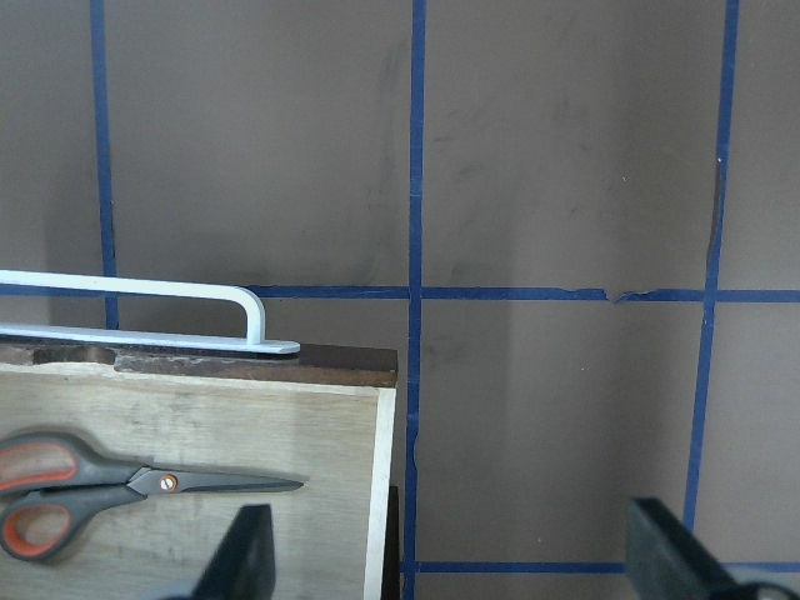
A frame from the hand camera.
the white bar handle at (139, 286) left-right relation to gripper = left
the scissors at (75, 488) offset from gripper (L/R) = 21 centimeters left
EE vertical move in image to aim at the white bar handle at (139, 286) = up
TCP approach distance the scissors at (75, 488) = 19 centimeters
